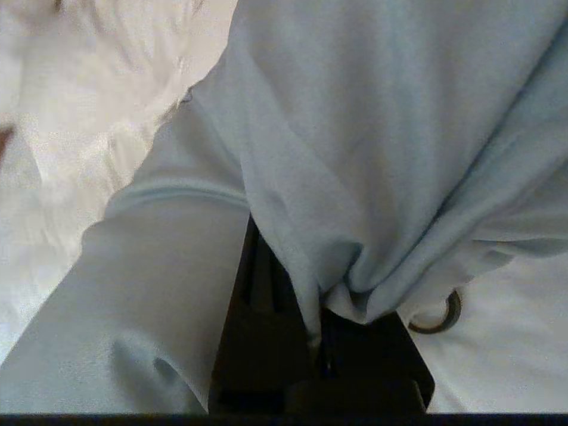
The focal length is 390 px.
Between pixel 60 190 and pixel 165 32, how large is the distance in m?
0.526

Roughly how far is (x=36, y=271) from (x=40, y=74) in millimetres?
446

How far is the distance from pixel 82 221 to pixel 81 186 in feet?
0.377

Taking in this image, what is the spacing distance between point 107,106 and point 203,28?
0.337 meters

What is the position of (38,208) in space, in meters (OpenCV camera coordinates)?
(-0.638, -0.013, 0.971)

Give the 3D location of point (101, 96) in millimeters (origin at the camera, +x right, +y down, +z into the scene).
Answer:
(-375, -240, 772)

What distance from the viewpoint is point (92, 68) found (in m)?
0.757

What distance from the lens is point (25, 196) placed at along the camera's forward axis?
3.413ft

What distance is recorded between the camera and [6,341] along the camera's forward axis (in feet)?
2.595

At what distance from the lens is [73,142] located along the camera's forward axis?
0.871 meters

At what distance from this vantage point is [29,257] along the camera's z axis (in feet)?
2.930

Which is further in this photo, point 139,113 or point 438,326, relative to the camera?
point 139,113

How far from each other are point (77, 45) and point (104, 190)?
300mm

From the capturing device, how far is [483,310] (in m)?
0.353

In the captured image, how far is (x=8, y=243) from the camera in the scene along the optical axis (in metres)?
0.985

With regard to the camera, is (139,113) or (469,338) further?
(139,113)

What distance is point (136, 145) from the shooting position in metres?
0.792

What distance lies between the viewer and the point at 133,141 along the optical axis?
31.63 inches

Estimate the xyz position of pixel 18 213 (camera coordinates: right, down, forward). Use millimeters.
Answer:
(-728, 0, 1023)

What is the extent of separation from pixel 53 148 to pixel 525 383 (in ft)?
3.290
